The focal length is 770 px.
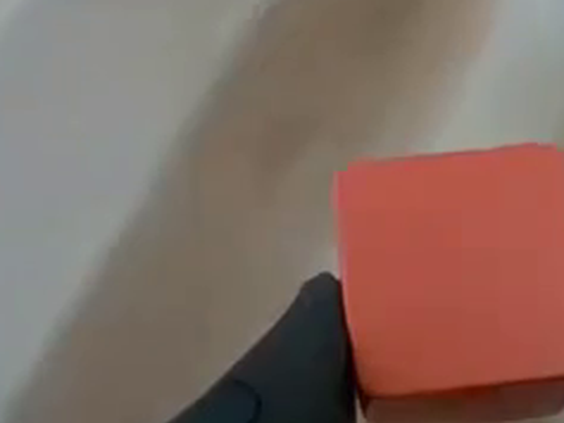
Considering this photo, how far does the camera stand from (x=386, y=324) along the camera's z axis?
0.290 feet

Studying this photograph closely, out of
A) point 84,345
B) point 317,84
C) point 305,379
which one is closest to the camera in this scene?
point 305,379

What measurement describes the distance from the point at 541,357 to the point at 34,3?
0.129m

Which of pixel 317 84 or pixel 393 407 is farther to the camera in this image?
pixel 317 84

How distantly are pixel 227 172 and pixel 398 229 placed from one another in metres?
0.064

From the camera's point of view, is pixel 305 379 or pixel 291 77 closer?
pixel 305 379

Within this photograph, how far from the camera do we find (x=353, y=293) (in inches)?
3.56

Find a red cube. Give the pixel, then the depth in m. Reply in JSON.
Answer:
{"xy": [470, 276], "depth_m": 0.089}

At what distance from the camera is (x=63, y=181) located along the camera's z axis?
0.491 ft

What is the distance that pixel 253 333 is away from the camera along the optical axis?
0.139 meters

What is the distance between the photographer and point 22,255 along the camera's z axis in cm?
14.4

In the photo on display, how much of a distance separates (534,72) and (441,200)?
84 millimetres

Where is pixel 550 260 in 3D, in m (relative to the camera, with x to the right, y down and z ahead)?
(0.032, 0.006, 0.088)

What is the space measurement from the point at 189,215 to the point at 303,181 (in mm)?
22

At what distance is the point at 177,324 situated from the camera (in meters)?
0.139

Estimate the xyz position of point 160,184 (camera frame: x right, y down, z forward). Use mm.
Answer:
(-22, -5, 150)

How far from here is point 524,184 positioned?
3.61 inches

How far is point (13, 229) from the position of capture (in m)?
0.146
